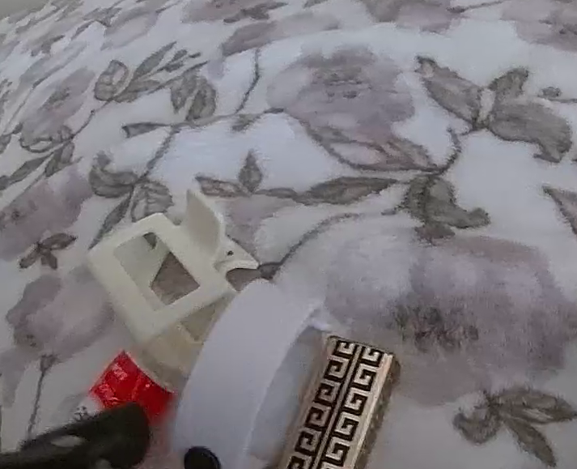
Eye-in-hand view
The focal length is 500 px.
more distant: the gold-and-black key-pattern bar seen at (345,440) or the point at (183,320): point at (183,320)
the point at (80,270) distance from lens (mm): 211
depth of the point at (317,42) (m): 0.246
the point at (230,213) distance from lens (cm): 19.4
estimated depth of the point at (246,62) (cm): 25.3
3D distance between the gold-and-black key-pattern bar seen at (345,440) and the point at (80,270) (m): 0.144
